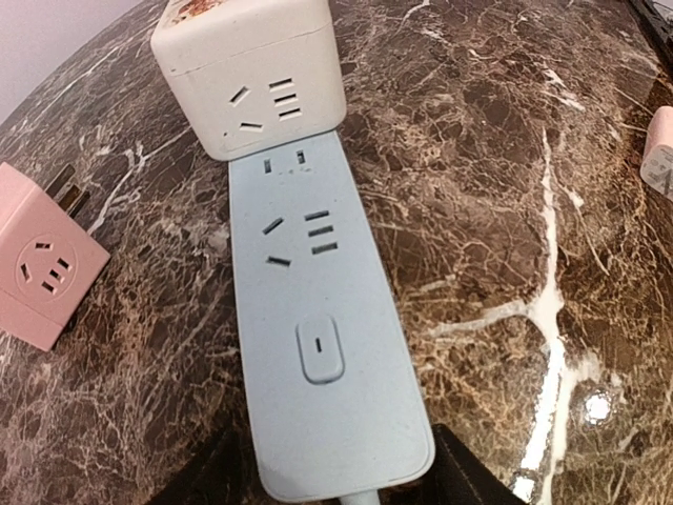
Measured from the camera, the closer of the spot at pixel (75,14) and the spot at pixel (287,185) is the spot at pixel (287,185).
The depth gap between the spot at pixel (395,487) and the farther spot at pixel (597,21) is 12.7cm.
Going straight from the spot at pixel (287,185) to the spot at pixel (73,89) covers 35.1cm.
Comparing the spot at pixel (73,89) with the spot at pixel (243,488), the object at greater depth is the spot at pixel (73,89).
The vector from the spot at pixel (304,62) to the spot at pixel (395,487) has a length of 13.4cm.
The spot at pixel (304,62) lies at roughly 10.4cm from the camera.
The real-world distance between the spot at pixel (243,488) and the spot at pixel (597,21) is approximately 42.0cm.
